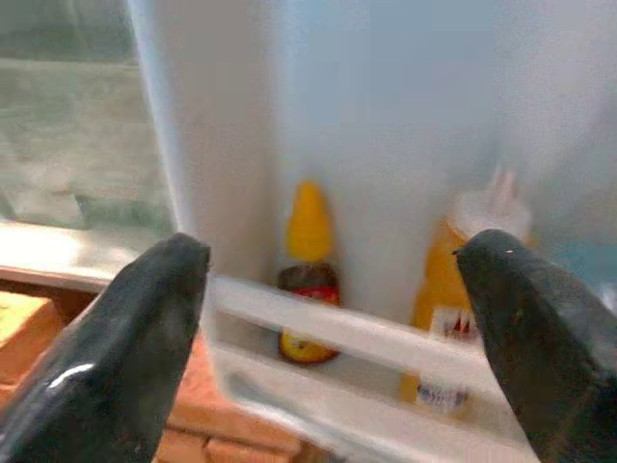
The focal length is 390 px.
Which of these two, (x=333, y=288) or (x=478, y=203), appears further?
(x=333, y=288)

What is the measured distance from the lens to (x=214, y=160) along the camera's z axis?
0.213 meters

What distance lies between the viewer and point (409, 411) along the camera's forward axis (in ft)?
0.715

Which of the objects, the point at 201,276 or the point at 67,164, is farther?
the point at 67,164

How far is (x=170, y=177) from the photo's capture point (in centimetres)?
19.5

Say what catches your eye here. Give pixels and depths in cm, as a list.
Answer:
- small yellow-capped bottle (309, 274): 27.4 cm

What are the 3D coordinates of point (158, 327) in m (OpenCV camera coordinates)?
(-0.027, 0.018, 0.068)

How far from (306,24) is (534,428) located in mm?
204

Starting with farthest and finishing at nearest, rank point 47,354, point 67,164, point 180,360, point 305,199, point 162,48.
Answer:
1. point 67,164
2. point 305,199
3. point 162,48
4. point 180,360
5. point 47,354

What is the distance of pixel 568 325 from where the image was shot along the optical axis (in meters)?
0.061

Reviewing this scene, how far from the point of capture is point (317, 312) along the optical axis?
8.41 inches

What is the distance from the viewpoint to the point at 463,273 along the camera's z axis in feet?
0.328

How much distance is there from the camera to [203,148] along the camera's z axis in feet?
0.666

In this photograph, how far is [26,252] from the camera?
0.491 meters

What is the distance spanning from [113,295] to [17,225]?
23.47 inches

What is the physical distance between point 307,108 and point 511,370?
0.616ft

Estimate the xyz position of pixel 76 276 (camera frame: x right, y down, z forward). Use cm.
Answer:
(-27.6, 6.1, 45.9)

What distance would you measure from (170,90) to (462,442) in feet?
0.766
